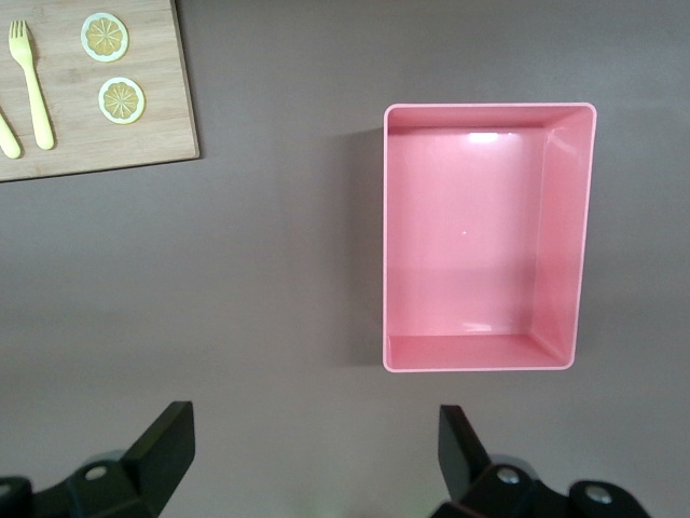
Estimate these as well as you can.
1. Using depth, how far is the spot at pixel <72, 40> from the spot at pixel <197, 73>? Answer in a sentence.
The 3D distance between the spot at pixel <72, 40> and the spot at pixel <197, 73> comes to 161 mm.
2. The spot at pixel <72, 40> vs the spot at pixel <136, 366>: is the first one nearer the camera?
Yep
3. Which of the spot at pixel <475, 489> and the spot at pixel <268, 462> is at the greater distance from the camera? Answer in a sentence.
Of the spot at pixel <475, 489> and the spot at pixel <268, 462>, the one farther from the camera is the spot at pixel <268, 462>.
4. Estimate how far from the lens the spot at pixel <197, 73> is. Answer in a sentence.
In camera coordinates, the spot at pixel <197, 73> has a depth of 555 mm.
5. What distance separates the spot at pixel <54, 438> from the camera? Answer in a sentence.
The distance between the camera and the spot at pixel <54, 438> comes out to 650 mm.
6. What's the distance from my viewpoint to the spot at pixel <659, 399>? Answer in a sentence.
The depth of the spot at pixel <659, 399> is 637 mm.
